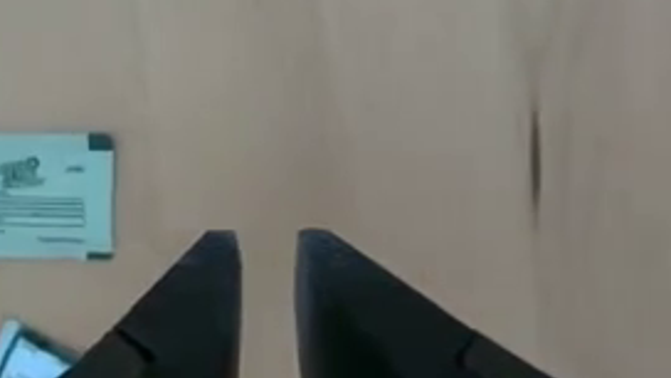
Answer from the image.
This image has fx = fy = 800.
* **the point at column 381, row 213 camera depth:** 21 cm.
* **the point at column 176, row 70 depth estimate:** 21 cm.
* **Euclidean distance the point at column 608, row 243 to the point at column 57, row 300:** 14 cm.
